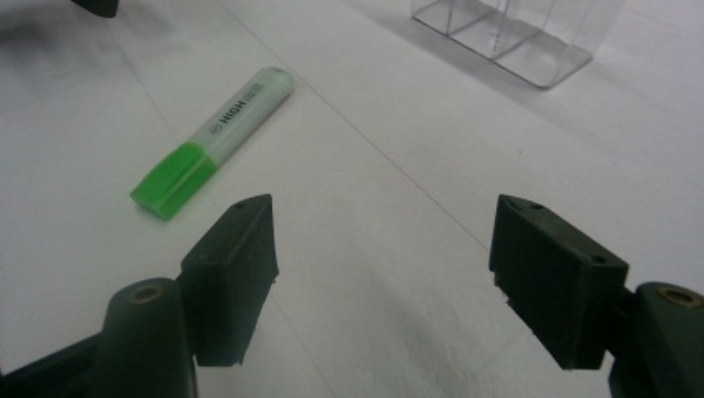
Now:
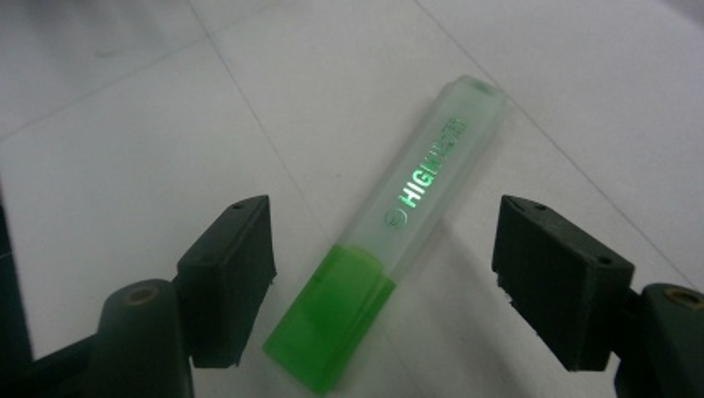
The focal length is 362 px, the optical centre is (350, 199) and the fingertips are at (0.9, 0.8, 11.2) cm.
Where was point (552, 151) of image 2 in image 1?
[321, 103]
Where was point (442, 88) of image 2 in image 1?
[256, 73]
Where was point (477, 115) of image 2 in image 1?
[271, 81]
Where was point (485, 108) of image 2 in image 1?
[276, 78]
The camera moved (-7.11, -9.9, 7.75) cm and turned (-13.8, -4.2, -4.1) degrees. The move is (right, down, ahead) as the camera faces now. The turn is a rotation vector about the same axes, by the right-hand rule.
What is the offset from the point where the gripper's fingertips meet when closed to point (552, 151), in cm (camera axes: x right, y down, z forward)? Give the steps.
Same point in image 1: (321, 103)
Lens distortion: small
Without the rotation = (321, 103) rotated by (13.8, 4.2, 4.1) degrees = (357, 1)
Disparity in x = 357 − 552 = -195 px
Pixels from centre = 357 − 350 = 7 px
Depth = (focal length × move right − pixels from centre × move ahead) / disparity = (362 × (-7.11) − 7 × 7.75) / (-195) = (-2573.82 − 54.25) / (-195) = -2628.07 / (-195) = 13.5 cm
Right of the camera = (x − centre x) × depth / focal length = (552 − 350) × 13.5 / 362 = 7.5 cm
Down from the camera = (y − centre y) × depth / focal length = (151 − 199) × 13.5 / 362 = -1.8 cm
Offset = (right, down, depth) − fingertips = (7.5, -1.8, 13.5) − (0.9, 0.8, 11.2) = (6.6, -2.6, 2.3) cm
Between the fingers? no
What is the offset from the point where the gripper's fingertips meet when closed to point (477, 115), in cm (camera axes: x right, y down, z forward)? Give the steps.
Same point in image 1: (271, 81)
Lens distortion: small
Without the rotation = (271, 81) rotated by (13.8, 4.2, 4.1) degrees = (304, -29)
Disparity in x = 304 − 477 = -173 px
Pixels from centre = 304 − 350 = -46 px
Depth = (focal length × move right − pixels from centre × move ahead) / disparity = (362 × (-7.11) − (-46) × 7.75) / (-173) = (-2573.82 − (-356.5)) / (-173) = -2217.32 / (-173) = 12.8 cm
Right of the camera = (x − centre x) × depth / focal length = (477 − 350) × 12.8 / 362 = 4.5 cm
Down from the camera = (y − centre y) × depth / focal length = (115 − 199) × 12.8 / 362 = -3.0 cm
Offset = (right, down, depth) − fingertips = (4.5, -3.0, 12.8) − (0.9, 0.8, 11.2) = (3.6, -3.8, 1.6) cm
Between the fingers? no
